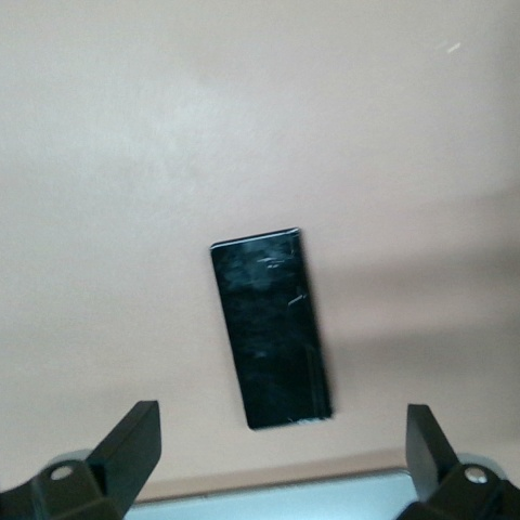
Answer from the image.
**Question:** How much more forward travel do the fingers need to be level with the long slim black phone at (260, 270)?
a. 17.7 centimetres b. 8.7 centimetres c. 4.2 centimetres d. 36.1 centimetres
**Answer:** a

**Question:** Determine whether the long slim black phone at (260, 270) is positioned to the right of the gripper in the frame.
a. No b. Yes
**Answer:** a

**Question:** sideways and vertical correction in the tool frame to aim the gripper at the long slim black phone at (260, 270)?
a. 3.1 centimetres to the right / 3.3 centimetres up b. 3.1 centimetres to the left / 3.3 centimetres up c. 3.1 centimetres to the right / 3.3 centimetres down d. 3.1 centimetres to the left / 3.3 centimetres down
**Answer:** b

